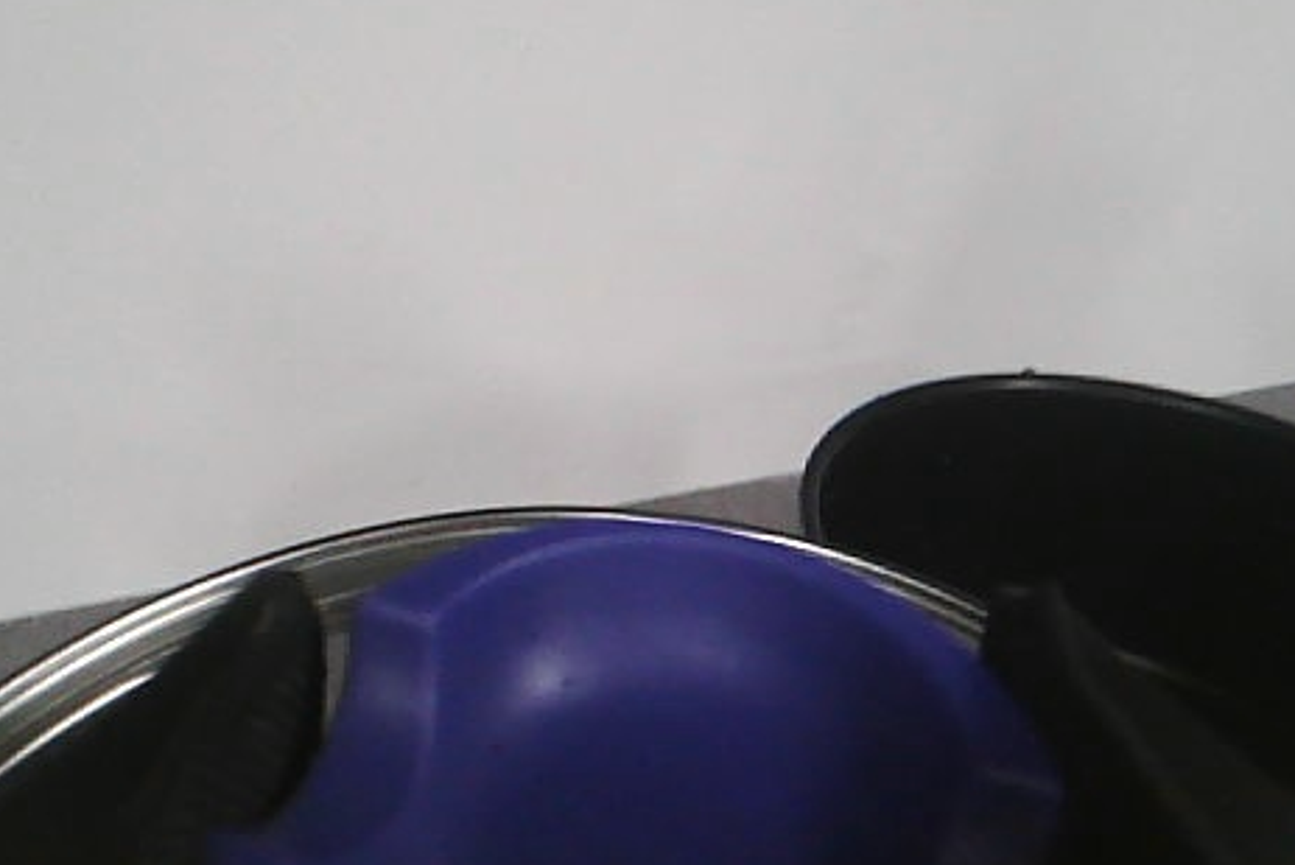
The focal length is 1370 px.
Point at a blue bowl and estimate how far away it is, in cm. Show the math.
Position in the image: (639, 768)
Endpoints: (314, 768), (1050, 768)
Span in pixels = 1050 − 314 = 736 px
True span ≈ 4.8 cm
Depth = focal length × true span ÷ span in pixels = 1370 × 4.8 ÷ 736 = 8.9 cm
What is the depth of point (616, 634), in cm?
10.2
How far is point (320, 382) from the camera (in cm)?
48.9
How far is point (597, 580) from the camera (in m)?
0.104
